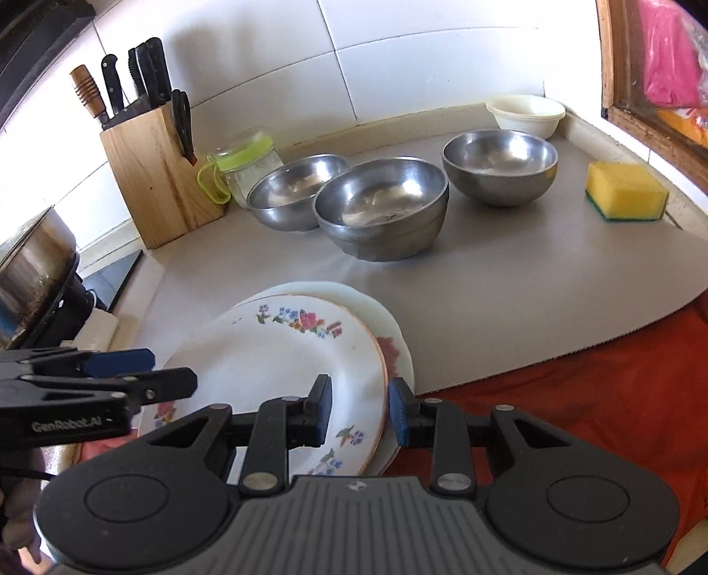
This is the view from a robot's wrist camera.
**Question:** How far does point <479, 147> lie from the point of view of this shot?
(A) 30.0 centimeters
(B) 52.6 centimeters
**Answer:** A

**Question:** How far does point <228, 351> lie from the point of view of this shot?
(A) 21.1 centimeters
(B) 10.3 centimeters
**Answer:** A

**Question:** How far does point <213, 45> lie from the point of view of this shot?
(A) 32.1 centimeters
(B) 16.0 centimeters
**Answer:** A

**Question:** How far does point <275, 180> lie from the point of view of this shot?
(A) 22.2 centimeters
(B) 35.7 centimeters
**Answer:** B

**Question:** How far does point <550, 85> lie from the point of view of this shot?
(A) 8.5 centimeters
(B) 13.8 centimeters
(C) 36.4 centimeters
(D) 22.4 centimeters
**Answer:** C

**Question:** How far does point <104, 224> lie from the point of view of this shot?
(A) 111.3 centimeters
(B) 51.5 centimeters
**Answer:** B

